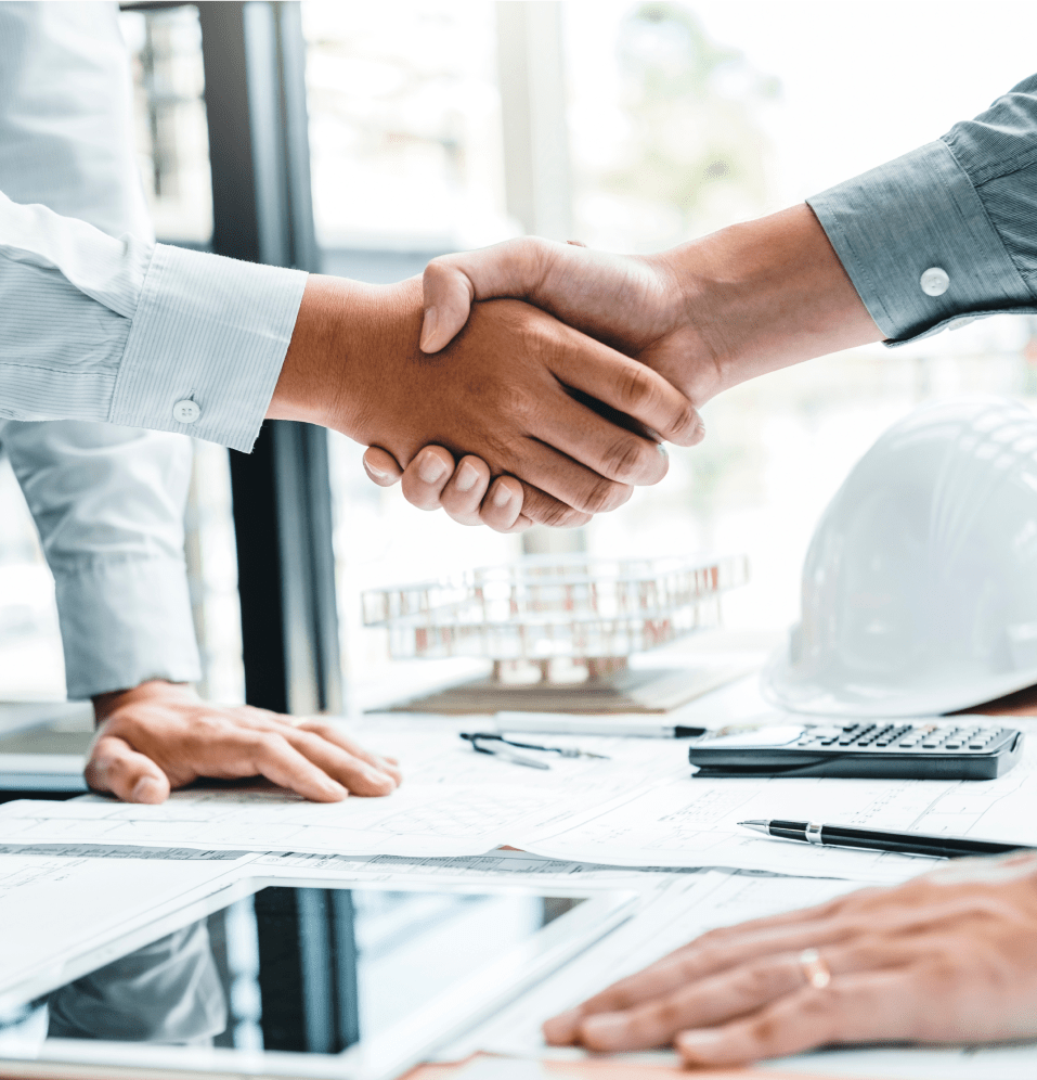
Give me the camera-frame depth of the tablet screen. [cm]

It's 62.3 cm away.

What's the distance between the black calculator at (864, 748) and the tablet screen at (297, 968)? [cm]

roughly 32.2 cm

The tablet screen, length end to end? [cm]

19.5 cm end to end.

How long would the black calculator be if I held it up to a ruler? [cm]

About 15.4 cm.

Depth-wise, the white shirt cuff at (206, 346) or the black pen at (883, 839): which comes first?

That would be the black pen.

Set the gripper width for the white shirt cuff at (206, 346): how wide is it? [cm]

roughly 9.4 cm

